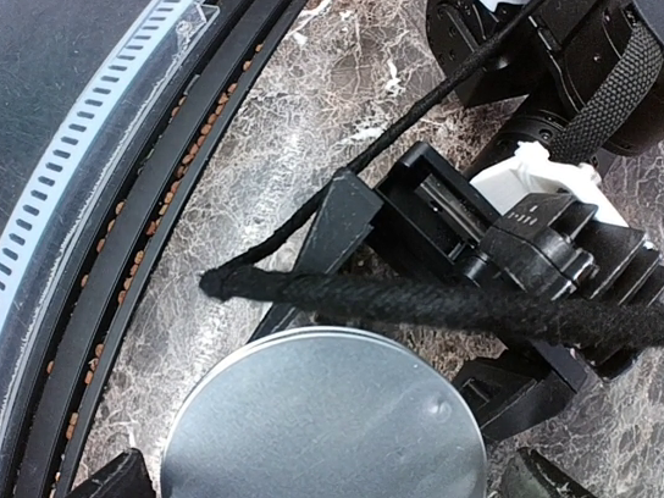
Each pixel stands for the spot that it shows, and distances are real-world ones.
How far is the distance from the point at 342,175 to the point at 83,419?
196 mm

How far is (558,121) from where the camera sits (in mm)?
153

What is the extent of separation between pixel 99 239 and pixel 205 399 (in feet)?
0.600

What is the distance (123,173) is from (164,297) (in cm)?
8.6

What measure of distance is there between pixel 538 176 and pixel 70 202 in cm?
25.7

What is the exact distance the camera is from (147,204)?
0.758 feet

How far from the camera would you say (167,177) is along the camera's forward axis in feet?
0.775

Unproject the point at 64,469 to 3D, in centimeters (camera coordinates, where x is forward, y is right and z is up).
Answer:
(18.6, -15.7, -12.7)

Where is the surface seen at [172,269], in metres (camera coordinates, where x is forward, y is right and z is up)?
(0.220, -0.088, -0.011)

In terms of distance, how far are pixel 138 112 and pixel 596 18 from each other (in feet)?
0.851

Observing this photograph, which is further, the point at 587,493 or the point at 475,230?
the point at 475,230

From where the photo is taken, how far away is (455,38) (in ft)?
0.599

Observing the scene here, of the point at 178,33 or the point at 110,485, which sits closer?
the point at 110,485

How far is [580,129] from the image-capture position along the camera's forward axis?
11.9cm

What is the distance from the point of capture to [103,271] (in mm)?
220

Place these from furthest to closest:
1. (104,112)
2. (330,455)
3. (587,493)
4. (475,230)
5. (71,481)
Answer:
(104,112) > (71,481) > (475,230) > (330,455) > (587,493)

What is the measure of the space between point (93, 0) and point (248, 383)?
38.0cm

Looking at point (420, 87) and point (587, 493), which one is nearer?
point (587, 493)

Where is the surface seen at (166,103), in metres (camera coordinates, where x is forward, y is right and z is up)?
(0.252, -0.109, 0.098)

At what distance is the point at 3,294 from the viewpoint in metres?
0.213

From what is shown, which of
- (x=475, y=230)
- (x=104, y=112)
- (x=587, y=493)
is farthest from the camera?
(x=104, y=112)

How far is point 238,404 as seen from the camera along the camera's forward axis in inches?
3.64

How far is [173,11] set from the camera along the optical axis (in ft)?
0.912
